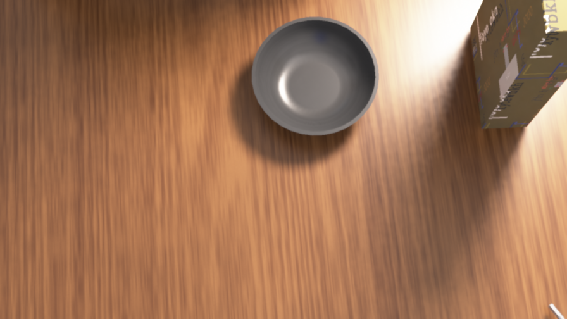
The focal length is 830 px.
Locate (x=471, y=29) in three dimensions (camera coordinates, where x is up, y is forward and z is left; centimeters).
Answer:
(11.2, 71.6, -16.2)

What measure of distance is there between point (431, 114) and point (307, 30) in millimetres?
127

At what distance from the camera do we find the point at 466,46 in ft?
2.355

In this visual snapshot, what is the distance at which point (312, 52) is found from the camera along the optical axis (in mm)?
713

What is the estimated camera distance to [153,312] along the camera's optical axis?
2.160ft

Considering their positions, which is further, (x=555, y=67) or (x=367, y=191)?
(x=367, y=191)

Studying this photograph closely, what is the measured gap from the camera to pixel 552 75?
1.916 feet

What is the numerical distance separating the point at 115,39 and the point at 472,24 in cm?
30.9

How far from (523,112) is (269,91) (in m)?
0.206

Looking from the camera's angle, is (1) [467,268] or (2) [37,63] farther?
(2) [37,63]

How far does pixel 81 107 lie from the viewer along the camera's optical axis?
70.8 centimetres

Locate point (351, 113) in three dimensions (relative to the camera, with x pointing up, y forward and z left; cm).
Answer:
(3.8, 68.6, -5.6)

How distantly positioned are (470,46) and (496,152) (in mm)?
97

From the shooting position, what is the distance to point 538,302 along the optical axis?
656mm

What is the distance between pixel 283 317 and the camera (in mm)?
656

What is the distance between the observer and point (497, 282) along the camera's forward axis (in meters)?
0.661
